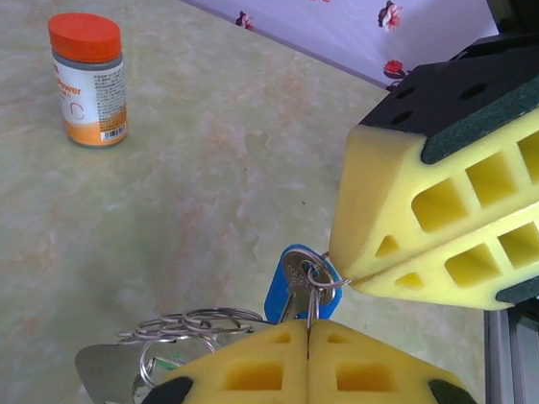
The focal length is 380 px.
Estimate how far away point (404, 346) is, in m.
0.30
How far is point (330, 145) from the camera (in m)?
0.47
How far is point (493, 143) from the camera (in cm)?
7.4
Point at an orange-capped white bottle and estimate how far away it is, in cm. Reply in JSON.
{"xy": [86, 44], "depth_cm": 29.3}
